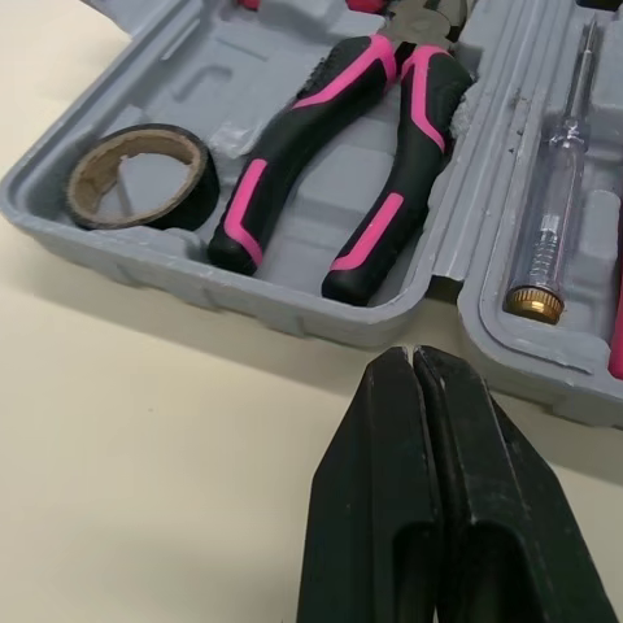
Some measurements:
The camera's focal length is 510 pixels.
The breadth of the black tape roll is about 4.2 centimeters.
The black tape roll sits 14.3 centimeters from the camera.
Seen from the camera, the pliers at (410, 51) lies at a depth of 17.1 centimeters.
